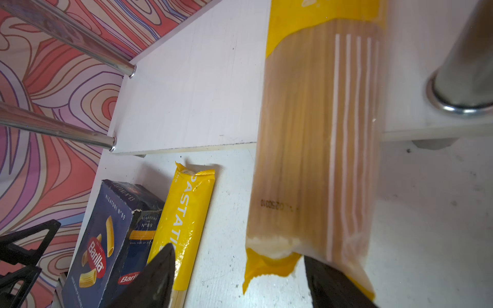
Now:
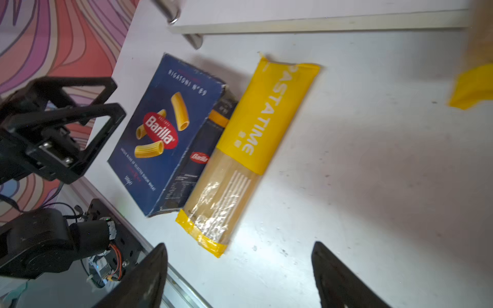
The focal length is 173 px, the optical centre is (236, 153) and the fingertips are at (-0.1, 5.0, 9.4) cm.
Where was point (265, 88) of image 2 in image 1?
[176, 199]
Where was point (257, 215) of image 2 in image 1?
out of view
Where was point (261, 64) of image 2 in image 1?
[175, 174]
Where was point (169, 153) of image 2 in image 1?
[99, 282]
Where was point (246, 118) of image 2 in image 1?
[165, 230]
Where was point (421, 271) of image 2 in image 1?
out of view
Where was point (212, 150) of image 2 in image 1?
[145, 263]
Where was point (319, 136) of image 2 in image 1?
[227, 239]
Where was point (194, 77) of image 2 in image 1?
[118, 202]
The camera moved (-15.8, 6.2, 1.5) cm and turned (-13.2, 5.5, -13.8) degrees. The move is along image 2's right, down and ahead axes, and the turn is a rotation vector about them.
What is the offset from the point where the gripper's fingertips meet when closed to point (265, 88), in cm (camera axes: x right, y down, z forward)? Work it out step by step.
Same point in image 1: (176, 199)
Lens distortion: small
Without the rotation = (176, 199) rotated by (13.2, -5.5, 13.8) degrees = (154, 142)
Parallax in x = 154 - 265 = -111 px
Pixels from centre = 154 - 236 = -82 px
Depth = (focal length · move right - pixels from centre · move ahead) / parallax = (173 · (-15.8) - (-82) · 1.5) / (-111) = (-2733.4 - (-123)) / (-111) = -2610.4 / (-111) = 23.5 cm
Right of the camera ≈ 3.9 cm
Down from the camera ≈ -8.3 cm
From the fingertips = (right, down, depth) - fingertips = (3.9, -8.3, 23.5) - (-0.1, 5.0, 9.4) = (4.0, -13.3, 14.1) cm
Would closing now pinch that exact spot? no
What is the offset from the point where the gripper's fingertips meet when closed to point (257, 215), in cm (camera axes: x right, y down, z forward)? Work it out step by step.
Same point in image 1: out of view, so can't triangulate
Depth ≈ 24.0 cm
Right of the camera ≈ 2.9 cm
Down from the camera ≈ 8.0 cm
From the fingertips = (right, down, depth) - fingertips = (2.9, 8.0, 24.0) - (-0.1, 5.0, 9.4) = (3.0, 3.0, 14.6) cm
Would closing now pinch that exact spot? no
